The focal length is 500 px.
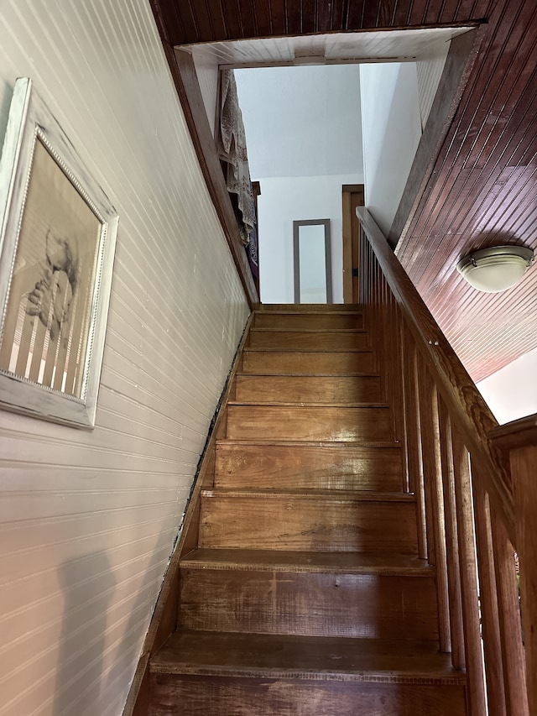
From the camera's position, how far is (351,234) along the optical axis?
5.22 m

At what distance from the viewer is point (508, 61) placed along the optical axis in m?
1.42

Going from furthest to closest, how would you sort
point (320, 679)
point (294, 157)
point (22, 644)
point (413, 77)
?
point (294, 157)
point (413, 77)
point (320, 679)
point (22, 644)

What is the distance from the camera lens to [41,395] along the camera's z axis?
70cm

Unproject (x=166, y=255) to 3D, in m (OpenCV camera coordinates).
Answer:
(-0.28, -0.28, 1.36)

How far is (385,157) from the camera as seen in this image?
2.80 m

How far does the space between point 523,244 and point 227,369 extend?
1.64 m

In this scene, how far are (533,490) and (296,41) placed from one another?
4.42ft

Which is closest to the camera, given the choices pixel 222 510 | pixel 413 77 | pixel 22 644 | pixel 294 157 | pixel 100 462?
pixel 22 644

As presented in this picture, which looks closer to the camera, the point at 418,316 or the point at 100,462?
the point at 100,462

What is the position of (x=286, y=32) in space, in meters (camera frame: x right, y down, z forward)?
(0.05, -0.91, 1.40)

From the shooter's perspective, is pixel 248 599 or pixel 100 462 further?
pixel 248 599

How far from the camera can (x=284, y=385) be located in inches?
97.3

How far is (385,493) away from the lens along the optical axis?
1.76 metres

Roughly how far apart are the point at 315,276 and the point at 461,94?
12.3 feet

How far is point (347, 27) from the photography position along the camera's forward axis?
1.37m

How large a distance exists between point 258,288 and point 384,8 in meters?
2.29

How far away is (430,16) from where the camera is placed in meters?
1.33

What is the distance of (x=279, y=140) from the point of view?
5.02m

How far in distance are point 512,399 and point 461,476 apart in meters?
3.95

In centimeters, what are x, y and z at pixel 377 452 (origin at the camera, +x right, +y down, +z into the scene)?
(43, 36, 195)

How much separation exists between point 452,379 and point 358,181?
461 cm

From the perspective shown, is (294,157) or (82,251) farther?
(294,157)
